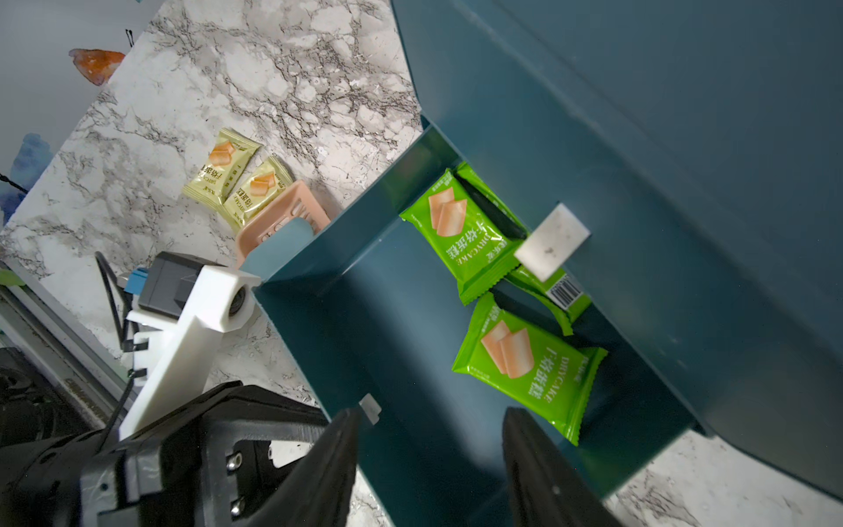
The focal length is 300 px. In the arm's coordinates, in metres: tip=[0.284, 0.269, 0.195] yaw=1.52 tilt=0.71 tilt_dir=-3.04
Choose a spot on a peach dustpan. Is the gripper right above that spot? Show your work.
Peach dustpan: pixel (282, 218)
Going straight down, the gripper lands at: (446, 380)
Offset right in the image ≈ -0.186 m
Offset up in the image ≈ 0.147 m
Image right, in the arm's axes = (cos(yaw), sin(yaw)) = (cos(1.52), sin(1.52)) = (0.051, 0.999)
Image up, in the arm's axes = (-sin(yaw), cos(yaw)) = (-0.999, 0.051)
Move = offset right × image right + offset up × image up = -0.186 × (0.051, 0.999) + 0.147 × (-0.999, 0.051) = (-0.156, -0.178) m
Goal = tip + move = (0.284, 0.269) + (-0.156, -0.178) = (0.128, 0.091) m
Distance to move = √((-0.156)² + (-0.178)²) = 0.237 m
Lined up (within 0.02 m)? 0.237 ≥ 0.02, so no
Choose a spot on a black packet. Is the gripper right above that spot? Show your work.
Black packet: pixel (495, 216)
Going straight down, the gripper lands at: (446, 380)
Offset right in the image ≈ 0.037 m
Offset up in the image ≈ 0.107 m
Image right, in the arm's axes = (cos(yaw), sin(yaw)) = (cos(1.52), sin(1.52)) = (0.051, 0.999)
Image up, in the arm's axes = (-sin(yaw), cos(yaw)) = (-0.999, 0.051)
Move = offset right × image right + offset up × image up = 0.037 × (0.051, 0.999) + 0.107 × (-0.999, 0.051) = (-0.105, 0.042) m
Goal = tip + move = (0.284, 0.269) + (-0.105, 0.042) = (0.179, 0.311) m
Distance to move = √((-0.105)² + 0.042²) = 0.113 m
Lined up (within 0.02 m)? 0.113 ≥ 0.02, so no
